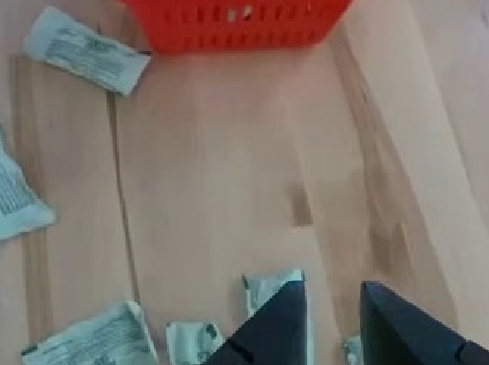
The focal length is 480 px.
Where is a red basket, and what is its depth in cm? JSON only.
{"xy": [201, 16], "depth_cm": 20.9}
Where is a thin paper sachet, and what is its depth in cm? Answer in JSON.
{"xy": [100, 351], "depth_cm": 19.8}
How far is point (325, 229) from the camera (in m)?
0.23
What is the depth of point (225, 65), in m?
0.25
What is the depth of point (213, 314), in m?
0.21
